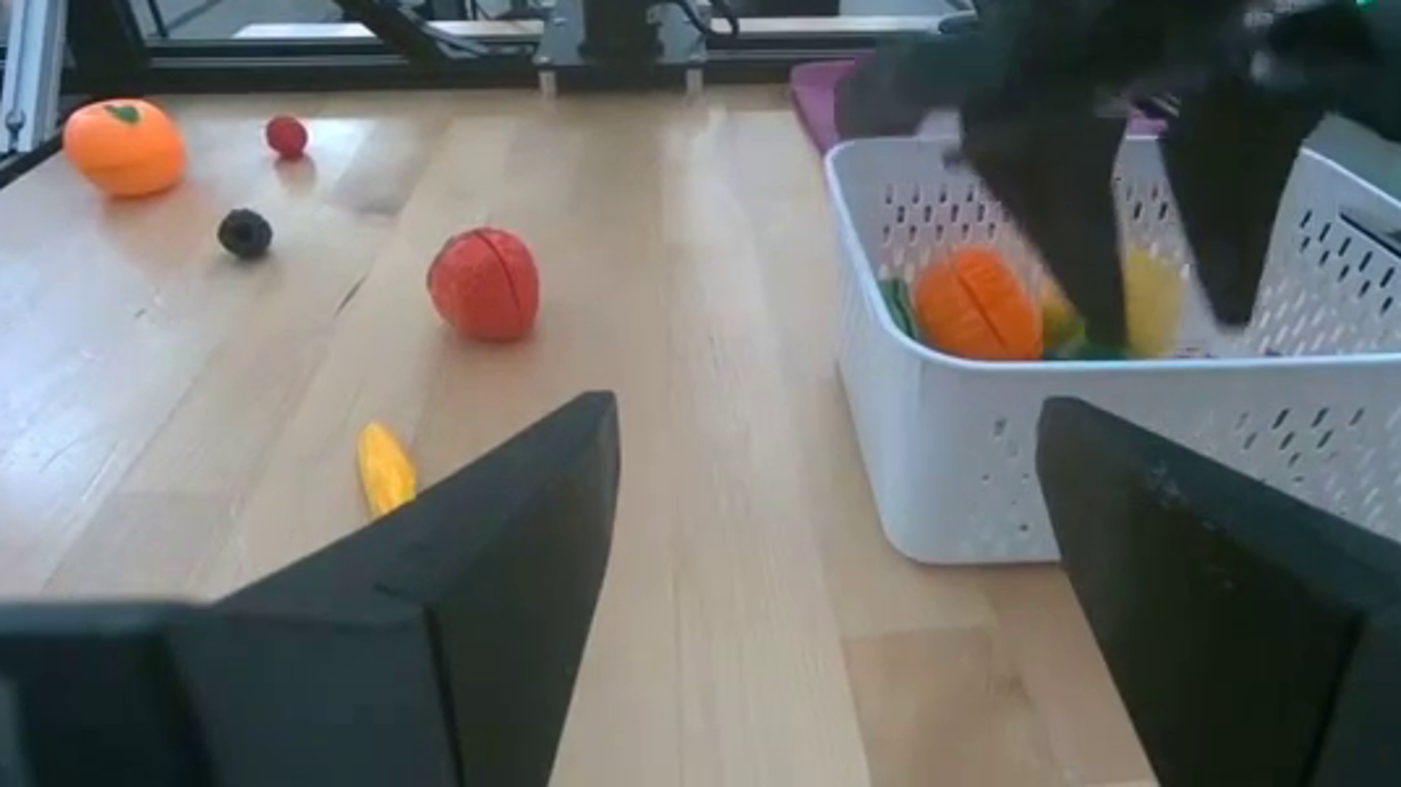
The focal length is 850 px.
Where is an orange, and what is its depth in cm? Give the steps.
Location: (976, 301)
Edges: (913, 301), (1036, 301)
Span in the image = 1036 - 913 = 123 px
Real span ≈ 4.6 cm
Distance = focal length · real span / span in the image = 850 · 4.6 / 123 = 31.8 cm
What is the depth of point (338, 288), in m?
0.403
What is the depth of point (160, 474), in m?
0.298
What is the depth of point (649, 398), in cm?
34.0
